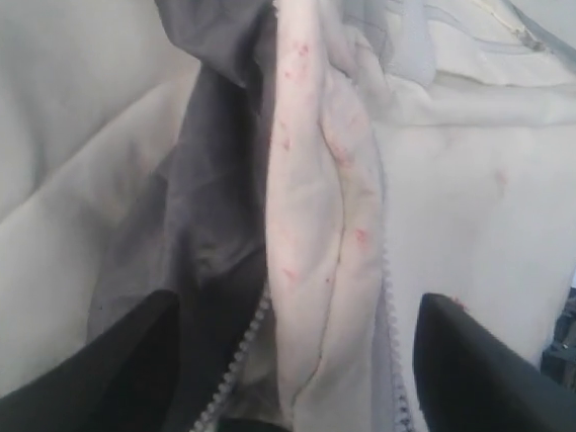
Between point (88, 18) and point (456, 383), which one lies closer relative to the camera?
point (456, 383)

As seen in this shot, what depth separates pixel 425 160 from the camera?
0.225 m

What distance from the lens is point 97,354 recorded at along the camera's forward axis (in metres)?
0.086

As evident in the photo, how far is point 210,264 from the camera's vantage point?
134mm

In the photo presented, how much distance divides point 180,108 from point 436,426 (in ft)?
0.463

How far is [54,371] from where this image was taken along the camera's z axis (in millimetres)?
81

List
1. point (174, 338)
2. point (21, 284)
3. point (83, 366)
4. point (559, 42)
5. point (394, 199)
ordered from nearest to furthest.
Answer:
point (83, 366) → point (174, 338) → point (21, 284) → point (394, 199) → point (559, 42)

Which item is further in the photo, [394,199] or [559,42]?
[559,42]

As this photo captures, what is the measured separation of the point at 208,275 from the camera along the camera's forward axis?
0.134 metres

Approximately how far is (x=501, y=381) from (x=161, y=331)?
6.3 cm

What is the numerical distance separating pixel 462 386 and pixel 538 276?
23.9cm

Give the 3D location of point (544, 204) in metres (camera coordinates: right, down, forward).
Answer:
(0.143, -0.006, 0.279)

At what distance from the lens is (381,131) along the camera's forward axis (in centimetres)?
20.8

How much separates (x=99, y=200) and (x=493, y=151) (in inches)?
7.27

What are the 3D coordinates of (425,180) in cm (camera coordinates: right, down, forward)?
(6.3, -1.6, 22.8)

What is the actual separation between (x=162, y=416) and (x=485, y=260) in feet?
0.690

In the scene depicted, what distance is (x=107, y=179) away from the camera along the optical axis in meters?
0.174

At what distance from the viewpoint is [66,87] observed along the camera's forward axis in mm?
164

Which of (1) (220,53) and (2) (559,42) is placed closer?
(1) (220,53)

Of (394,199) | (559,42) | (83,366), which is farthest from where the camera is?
(559,42)

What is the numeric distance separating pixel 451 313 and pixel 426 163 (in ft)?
0.430

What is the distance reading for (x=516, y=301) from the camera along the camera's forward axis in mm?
298

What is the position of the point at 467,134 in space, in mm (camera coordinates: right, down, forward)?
(86, -39, 235)
